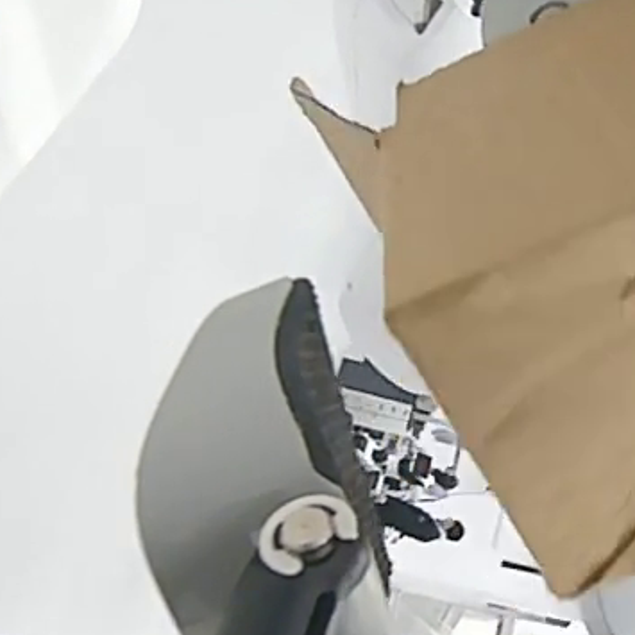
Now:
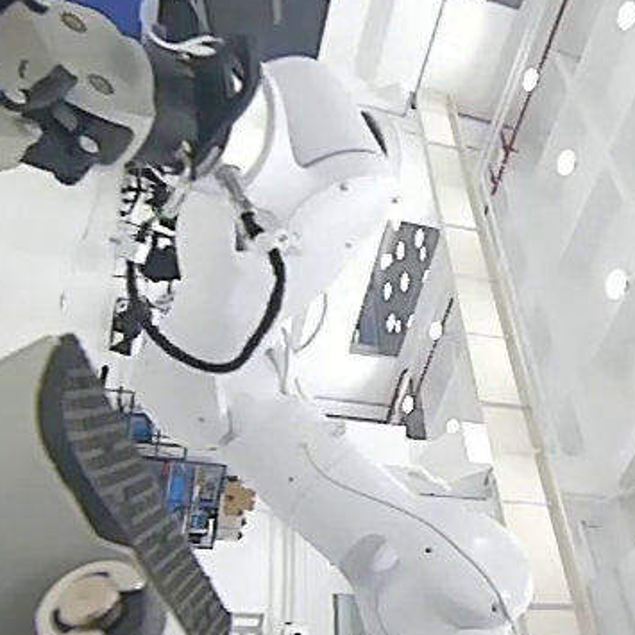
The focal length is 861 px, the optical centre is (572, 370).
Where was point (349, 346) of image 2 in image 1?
hidden
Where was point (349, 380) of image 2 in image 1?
hidden
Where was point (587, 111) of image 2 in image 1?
out of view
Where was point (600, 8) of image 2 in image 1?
out of view
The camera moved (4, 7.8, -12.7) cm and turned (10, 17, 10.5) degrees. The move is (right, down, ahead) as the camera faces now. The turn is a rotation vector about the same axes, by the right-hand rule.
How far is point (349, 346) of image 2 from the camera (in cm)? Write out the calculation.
Same point in image 1: hidden, so can't triangulate
Estimated depth ~ 820.2 cm
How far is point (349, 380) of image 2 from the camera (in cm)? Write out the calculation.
Same point in image 1: hidden, so can't triangulate
Estimated depth ~ 824.0 cm
